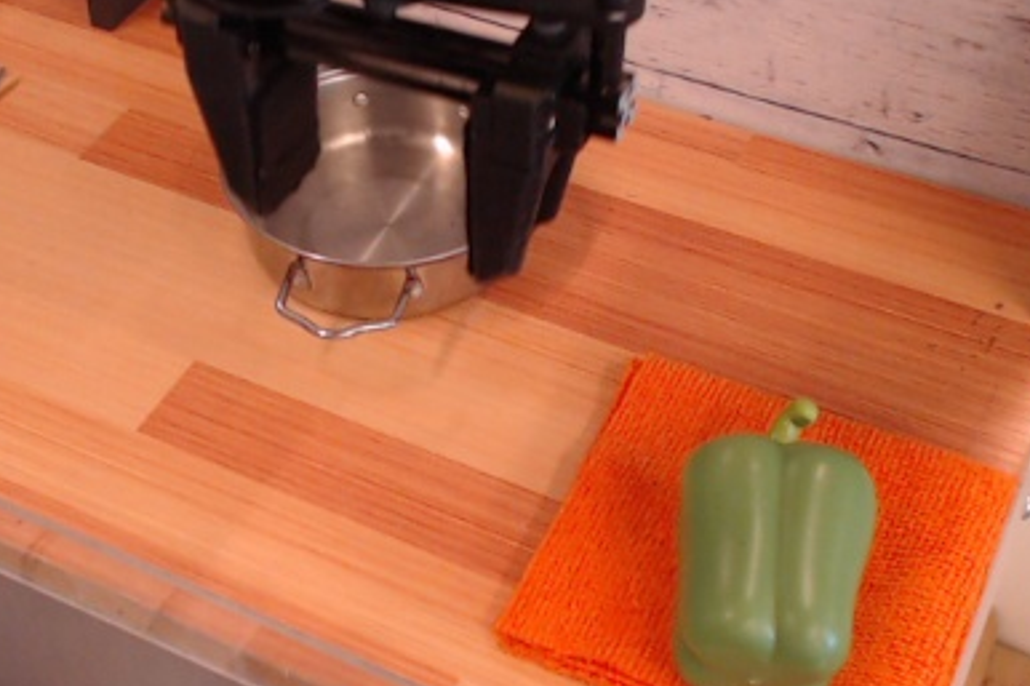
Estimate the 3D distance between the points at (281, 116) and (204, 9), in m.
0.034
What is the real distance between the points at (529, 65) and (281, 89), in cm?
6.3
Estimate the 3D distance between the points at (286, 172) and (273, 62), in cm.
2.9
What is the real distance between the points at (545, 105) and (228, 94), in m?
0.069
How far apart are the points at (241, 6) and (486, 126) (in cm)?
5.7
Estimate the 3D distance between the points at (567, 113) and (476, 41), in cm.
2.3
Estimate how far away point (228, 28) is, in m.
0.314
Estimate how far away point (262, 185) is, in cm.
34.2
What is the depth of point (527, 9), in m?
0.287
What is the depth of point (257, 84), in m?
0.326
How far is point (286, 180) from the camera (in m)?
0.352
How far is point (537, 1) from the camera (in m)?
0.287
